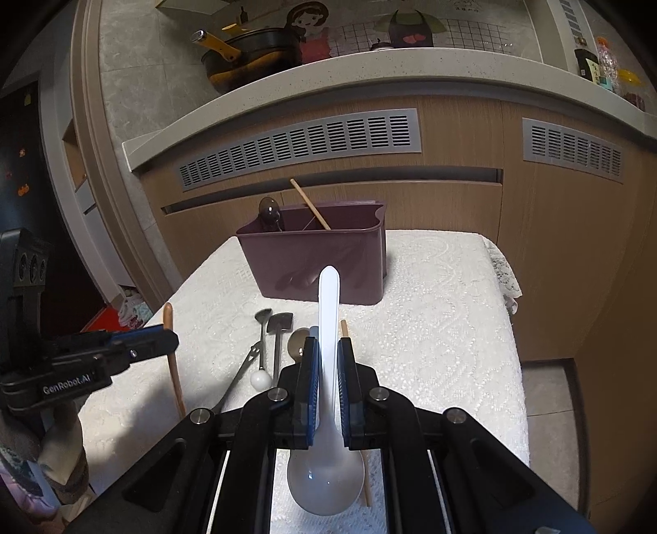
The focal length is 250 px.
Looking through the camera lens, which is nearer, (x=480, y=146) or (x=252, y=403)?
(x=252, y=403)

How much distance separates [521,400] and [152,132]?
1059 millimetres

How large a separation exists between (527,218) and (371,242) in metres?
0.353

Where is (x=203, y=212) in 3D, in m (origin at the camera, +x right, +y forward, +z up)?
(-0.327, 0.597, 0.175)

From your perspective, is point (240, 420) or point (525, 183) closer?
point (240, 420)

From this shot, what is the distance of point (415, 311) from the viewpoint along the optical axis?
0.937ft

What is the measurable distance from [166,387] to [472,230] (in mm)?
553

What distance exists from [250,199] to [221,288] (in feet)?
0.770

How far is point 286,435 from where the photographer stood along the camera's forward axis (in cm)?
6.6

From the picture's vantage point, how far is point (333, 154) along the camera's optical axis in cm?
41.9

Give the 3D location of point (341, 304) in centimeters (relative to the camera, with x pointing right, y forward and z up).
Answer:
(1.8, 32.1, -3.3)

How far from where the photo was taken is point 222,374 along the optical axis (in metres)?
0.257

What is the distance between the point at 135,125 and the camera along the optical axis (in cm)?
51.9

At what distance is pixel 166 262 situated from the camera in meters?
0.736

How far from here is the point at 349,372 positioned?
93 mm

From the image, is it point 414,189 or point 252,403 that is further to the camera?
point 414,189

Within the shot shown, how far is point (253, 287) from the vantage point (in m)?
0.388

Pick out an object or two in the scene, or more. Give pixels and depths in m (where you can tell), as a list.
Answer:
- little dark spatula (280, 323): 0.305 m
- cut-out handle (246, 366): 0.263 m
- white plastic spoon (327, 411): 0.104 m
- round metal spoon (297, 343)
